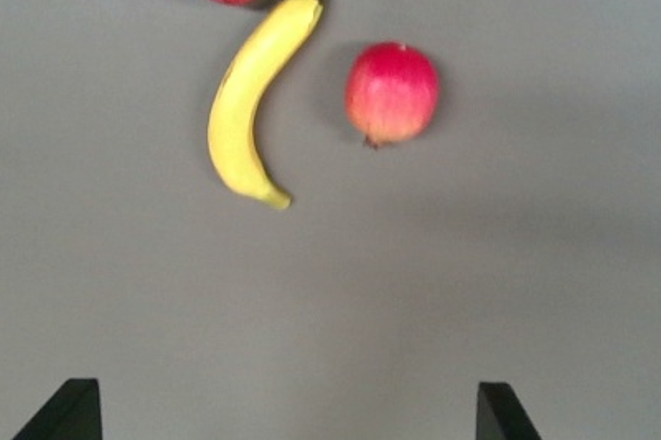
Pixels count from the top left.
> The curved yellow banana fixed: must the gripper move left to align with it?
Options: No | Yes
Yes
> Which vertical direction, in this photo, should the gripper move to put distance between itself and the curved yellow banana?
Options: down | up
down
